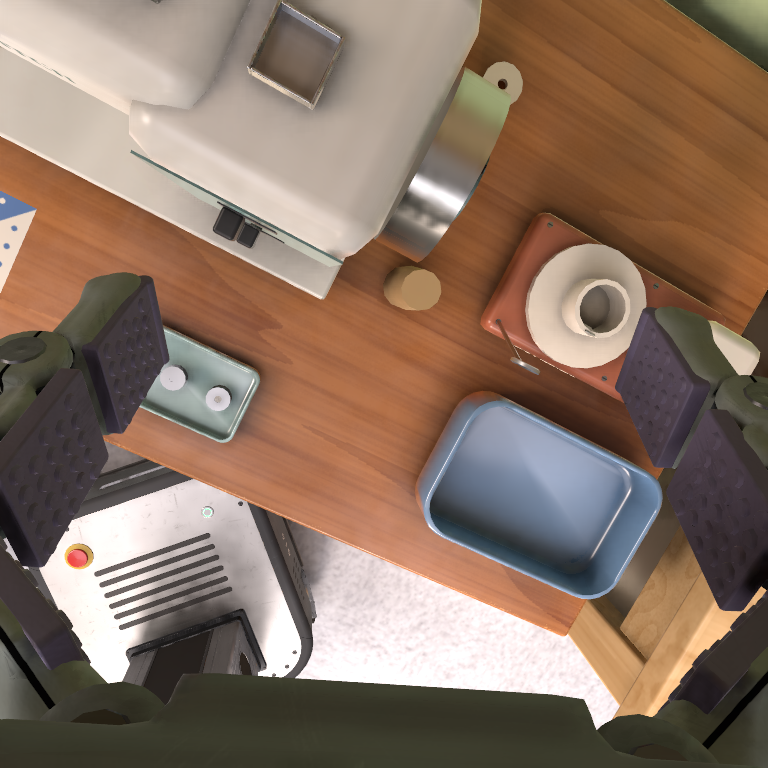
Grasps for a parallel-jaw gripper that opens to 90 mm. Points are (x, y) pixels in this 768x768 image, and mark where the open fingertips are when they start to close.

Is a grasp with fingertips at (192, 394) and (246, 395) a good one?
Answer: Yes

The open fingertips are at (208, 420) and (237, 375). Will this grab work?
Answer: Yes

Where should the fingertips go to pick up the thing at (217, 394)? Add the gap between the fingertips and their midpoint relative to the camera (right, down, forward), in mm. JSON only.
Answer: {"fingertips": [[191, 399], [247, 393]], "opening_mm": 47, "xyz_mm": [-141, 11, 521]}

